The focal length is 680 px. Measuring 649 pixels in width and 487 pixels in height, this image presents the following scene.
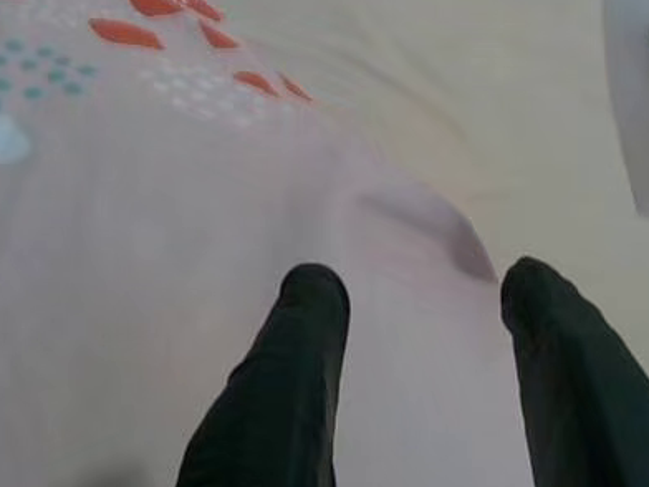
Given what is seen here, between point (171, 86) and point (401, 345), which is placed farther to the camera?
point (171, 86)

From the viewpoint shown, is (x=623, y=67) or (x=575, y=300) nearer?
(x=575, y=300)

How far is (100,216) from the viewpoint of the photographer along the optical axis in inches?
7.63

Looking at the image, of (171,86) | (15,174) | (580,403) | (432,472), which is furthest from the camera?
(171,86)

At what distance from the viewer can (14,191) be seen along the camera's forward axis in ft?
0.641

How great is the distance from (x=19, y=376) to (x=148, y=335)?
0.030m

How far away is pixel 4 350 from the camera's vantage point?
6.48 inches

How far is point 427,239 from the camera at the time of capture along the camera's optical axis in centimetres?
23.1

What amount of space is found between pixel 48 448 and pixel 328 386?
0.098 meters

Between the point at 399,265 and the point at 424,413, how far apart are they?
53mm

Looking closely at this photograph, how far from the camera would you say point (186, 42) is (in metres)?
0.289

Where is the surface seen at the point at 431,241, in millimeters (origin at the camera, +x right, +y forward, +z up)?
(37, 232, 1)

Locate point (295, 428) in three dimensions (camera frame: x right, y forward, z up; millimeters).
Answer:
(-3, 69, -19)

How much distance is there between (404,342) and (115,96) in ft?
0.431

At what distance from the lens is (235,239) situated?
7.77 inches

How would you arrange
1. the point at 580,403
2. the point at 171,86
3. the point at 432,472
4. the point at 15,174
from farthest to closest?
the point at 171,86
the point at 15,174
the point at 432,472
the point at 580,403

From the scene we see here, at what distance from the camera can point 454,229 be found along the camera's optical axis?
0.247 metres

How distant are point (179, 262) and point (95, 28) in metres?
0.132

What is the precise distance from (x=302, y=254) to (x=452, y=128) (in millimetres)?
386

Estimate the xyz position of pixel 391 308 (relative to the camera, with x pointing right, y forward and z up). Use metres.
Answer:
(0.020, 0.195, -0.019)

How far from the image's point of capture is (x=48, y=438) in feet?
0.504

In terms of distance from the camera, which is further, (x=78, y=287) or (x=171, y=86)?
(x=171, y=86)

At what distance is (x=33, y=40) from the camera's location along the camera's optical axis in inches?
9.80
